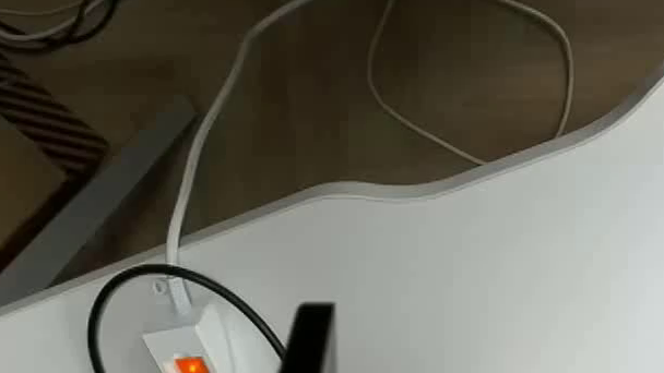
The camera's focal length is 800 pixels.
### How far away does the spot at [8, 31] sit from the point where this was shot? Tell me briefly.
In this image, the depth of the spot at [8, 31] is roughly 138.7 cm.

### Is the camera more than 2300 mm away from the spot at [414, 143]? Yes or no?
No.

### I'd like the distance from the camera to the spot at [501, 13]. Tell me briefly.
The spot at [501, 13] sits 119.8 cm from the camera.

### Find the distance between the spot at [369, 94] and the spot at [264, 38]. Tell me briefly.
Going straight from the spot at [369, 94] to the spot at [264, 38] covers 18.4 cm.

